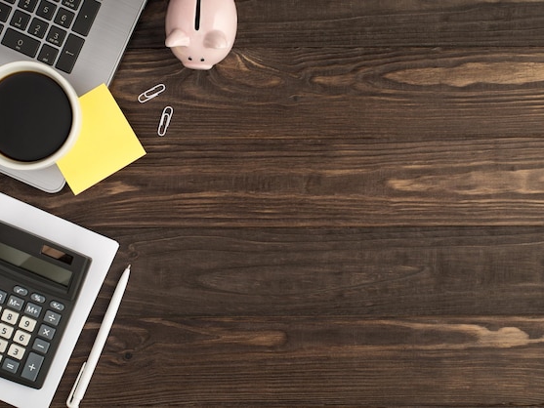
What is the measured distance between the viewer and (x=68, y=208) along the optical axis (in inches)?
29.8

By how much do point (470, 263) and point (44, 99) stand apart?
1.72 feet

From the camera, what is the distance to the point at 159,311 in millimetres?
769

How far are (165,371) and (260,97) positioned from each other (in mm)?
345

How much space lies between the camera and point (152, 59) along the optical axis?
2.49ft

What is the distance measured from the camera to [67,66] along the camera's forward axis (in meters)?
0.72

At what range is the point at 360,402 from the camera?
77 centimetres

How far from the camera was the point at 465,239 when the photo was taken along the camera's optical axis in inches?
30.4

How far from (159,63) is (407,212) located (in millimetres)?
342

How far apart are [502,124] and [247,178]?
0.31 m

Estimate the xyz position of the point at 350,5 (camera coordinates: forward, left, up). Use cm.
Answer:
(77, -9, 24)

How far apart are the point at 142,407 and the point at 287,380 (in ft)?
0.58

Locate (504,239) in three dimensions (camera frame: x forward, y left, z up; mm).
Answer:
(773, -278, -43)

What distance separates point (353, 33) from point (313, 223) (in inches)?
9.0

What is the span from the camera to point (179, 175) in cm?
76

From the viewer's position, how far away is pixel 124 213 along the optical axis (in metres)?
0.76

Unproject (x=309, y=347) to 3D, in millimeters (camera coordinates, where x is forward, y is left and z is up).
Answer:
(773, -44, -172)

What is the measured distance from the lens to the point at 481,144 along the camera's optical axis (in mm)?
769
